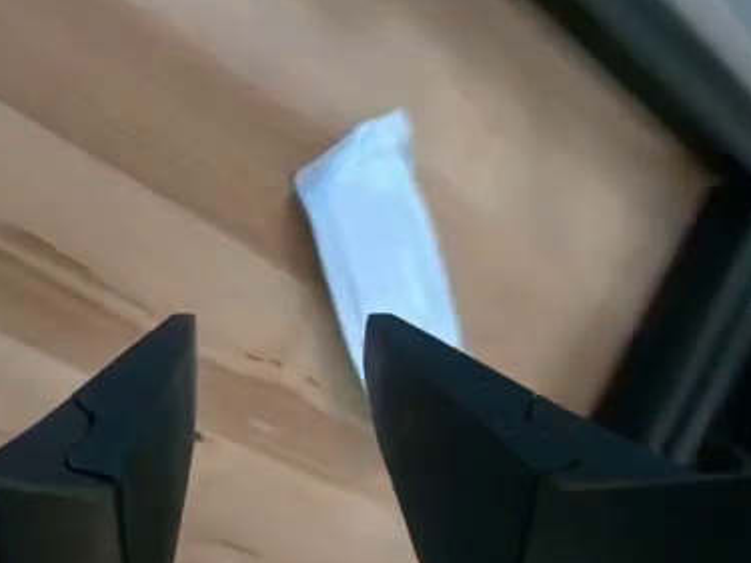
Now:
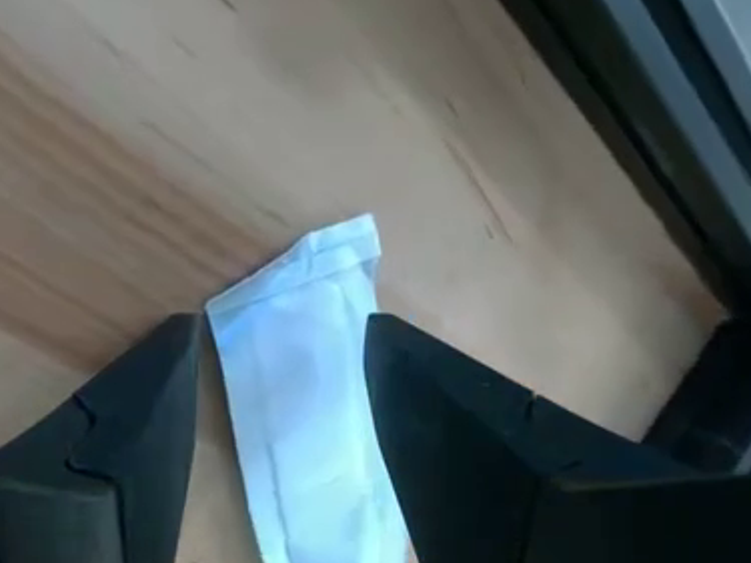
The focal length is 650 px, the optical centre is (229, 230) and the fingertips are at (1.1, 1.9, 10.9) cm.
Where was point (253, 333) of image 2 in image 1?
[329, 198]
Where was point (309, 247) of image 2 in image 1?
[361, 135]
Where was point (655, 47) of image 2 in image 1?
out of view
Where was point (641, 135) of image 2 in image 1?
[594, 43]
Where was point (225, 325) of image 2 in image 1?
[309, 191]
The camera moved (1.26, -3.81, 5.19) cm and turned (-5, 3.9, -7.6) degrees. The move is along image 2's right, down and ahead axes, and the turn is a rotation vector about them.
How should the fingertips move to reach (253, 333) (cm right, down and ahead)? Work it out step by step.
Match in image 1: (329, 198)
Lens distortion: small
Without the rotation = (329, 198) rotated by (5, -3.9, 7.6) degrees = (292, 152)
Shift in y = 152 - 333 = -181 px
Pixels from centre = 152 - 230 = -78 px
Depth = (focal length × move down - pixels from centre × move ahead) / shift = (650 × (-3.81) - (-78) × 5.19) / (-181) = (-2476.5 - (-404.82)) / (-181) = -2071.68 / (-181) = 11.4 cm
Right of the camera = (x - centre x) × depth / focal length = (253 - 229) × 11.4 / 650 = 0.4 cm
Down from the camera = (y - centre y) × depth / focal length = (333 - 230) × 11.4 / 650 = 1.8 cm
Offset = (right, down, depth) - fingertips = (0.4, 1.8, 11.4) - (1.1, 1.9, 10.9) = (-0.7, -0.1, 0.5) cm
Between the fingers? maybe
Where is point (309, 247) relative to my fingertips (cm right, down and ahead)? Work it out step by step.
Match in image 1: (361, 135)
Lens distortion: small
Without the rotation = (361, 135) rotated by (5, -3.9, 7.6) degrees = (332, 93)
Shift in y = 93 - 247 = -154 px
Pixels from centre = 93 - 230 = -137 px
Depth = (focal length × move down - pixels from centre × move ahead) / shift = (650 × (-3.81) - (-137) × 5.19) / (-154) = (-2476.5 - (-711.03)) / (-154) = -1765.47 / (-154) = 11.5 cm
Right of the camera = (x - centre x) × depth / focal length = (309 - 229) × 11.5 / 650 = 1.4 cm
Down from the camera = (y - centre y) × depth / focal length = (247 - 230) × 11.5 / 650 = 0.3 cm
Offset = (right, down, depth) - fingertips = (1.4, 0.3, 11.5) - (1.1, 1.9, 10.9) = (0.3, -1.6, 0.6) cm
Between the fingers? maybe
